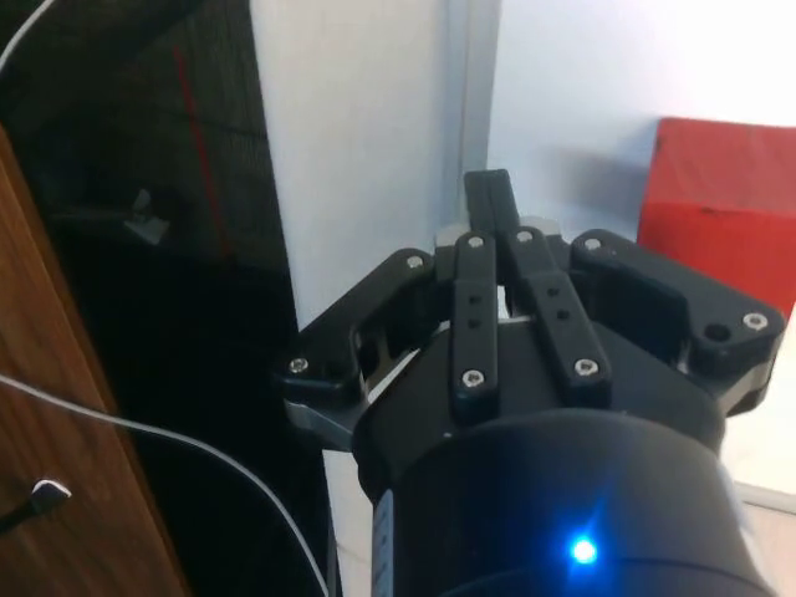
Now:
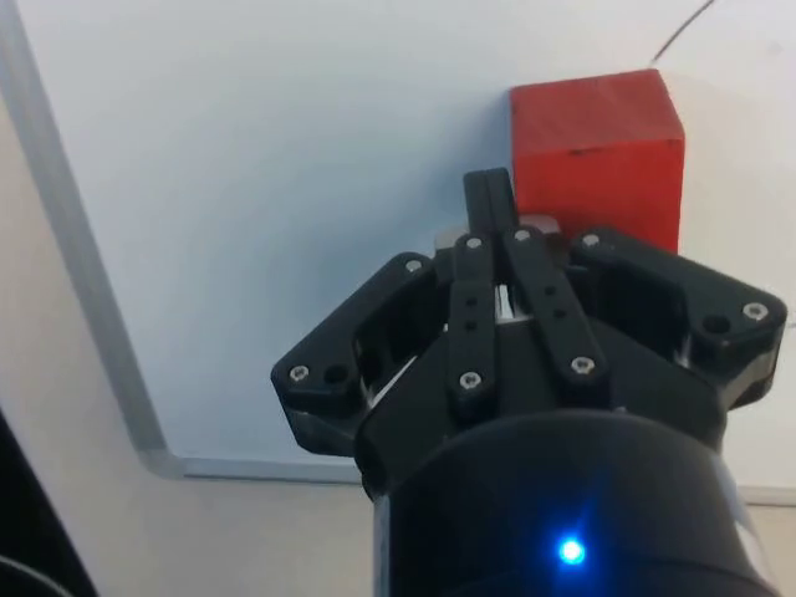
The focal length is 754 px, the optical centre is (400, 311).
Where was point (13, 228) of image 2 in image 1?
[390, 170]
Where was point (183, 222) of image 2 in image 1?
[588, 192]
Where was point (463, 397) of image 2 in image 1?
moved
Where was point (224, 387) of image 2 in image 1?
hidden
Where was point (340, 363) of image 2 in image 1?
moved
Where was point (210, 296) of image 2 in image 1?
hidden
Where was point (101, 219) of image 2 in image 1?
hidden
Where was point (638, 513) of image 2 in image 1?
on the gripper
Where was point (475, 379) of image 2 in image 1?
moved
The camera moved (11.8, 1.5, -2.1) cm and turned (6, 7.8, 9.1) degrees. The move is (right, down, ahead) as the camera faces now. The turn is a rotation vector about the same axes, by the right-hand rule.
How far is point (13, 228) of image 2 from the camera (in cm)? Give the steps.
In image 1: (390, 170)
Lens distortion: small
Corrected for the turn = (390, 170) rotated by (-6, -7.8, -9.1) degrees = (272, 260)
Shift in x = 272 − 13 = 259 px
Pixels from centre = 272 − 400 = -128 px
Depth = (focal length × move right − pixels from centre × move ahead) ÷ shift = (754 × 11.8 − (-128) × (-2.1)) ÷ 259 = (8897.2 − 268.8) ÷ 259 = 8628.4 ÷ 259 = 33.3 cm
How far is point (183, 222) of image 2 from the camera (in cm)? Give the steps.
In image 1: (588, 192)
Lens distortion: small
Corrected for the turn = (588, 192) rotated by (-6, -7.8, -9.1) degrees = (466, 254)
Shift in x = 466 − 183 = 283 px
Pixels from centre = 466 − 400 = 66 px
Depth = (focal length × move right − pixels from centre × move ahead) ÷ shift = (754 × 11.8 − 66 × (-2.1)) ÷ 283 = (8897.2 − (-138.6)) ÷ 283 = 9035.8 ÷ 283 = 31.9 cm
